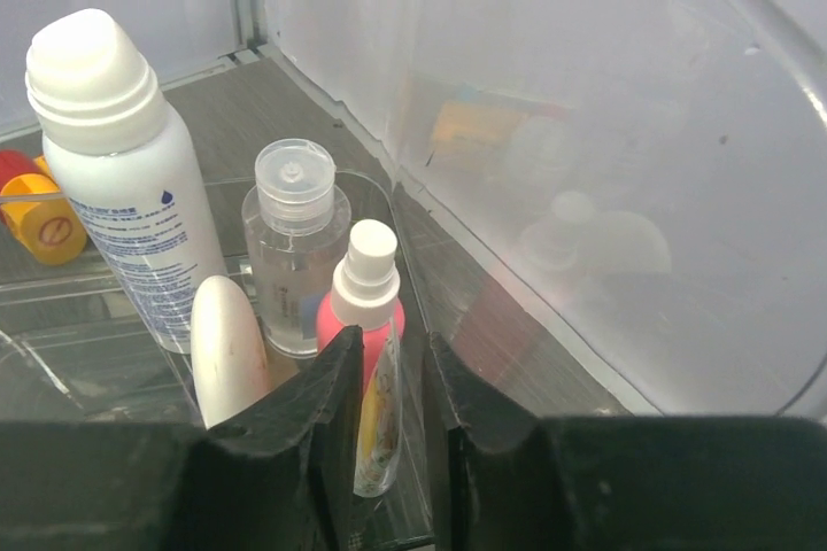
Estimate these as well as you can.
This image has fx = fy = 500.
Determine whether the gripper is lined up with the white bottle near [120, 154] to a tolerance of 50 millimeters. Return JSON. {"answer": false}
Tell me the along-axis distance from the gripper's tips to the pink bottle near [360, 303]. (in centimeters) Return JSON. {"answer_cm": 1.4}
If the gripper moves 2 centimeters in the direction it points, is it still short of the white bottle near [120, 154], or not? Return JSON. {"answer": true}
